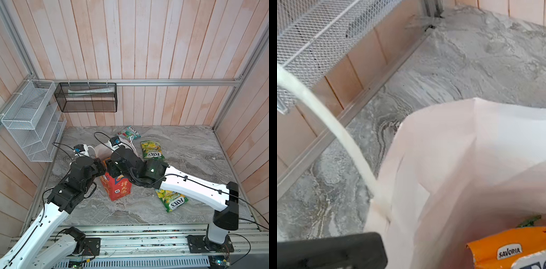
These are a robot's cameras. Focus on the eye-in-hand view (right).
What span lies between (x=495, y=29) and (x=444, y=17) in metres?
0.126

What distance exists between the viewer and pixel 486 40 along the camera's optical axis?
2.114 ft

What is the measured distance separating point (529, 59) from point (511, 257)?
1.398 ft

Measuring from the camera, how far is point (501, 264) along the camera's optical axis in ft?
0.747

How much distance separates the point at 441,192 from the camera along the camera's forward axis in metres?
0.212

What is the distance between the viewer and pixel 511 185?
0.236 metres

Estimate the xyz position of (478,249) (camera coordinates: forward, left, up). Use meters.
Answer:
(0.234, -0.046, -0.075)

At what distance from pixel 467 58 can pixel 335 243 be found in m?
0.537

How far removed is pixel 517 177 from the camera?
22.5 centimetres

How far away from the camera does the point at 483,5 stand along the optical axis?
0.693 meters

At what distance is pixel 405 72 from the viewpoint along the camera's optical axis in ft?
2.124

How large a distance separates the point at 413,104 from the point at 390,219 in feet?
1.460

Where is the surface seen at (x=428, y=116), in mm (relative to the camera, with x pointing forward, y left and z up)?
(177, -9, 7)

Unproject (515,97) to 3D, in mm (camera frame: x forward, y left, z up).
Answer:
(543, -163, 54)

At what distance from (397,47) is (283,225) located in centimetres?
38.1

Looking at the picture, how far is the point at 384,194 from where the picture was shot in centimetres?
15.8

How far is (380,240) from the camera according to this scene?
0.144 meters
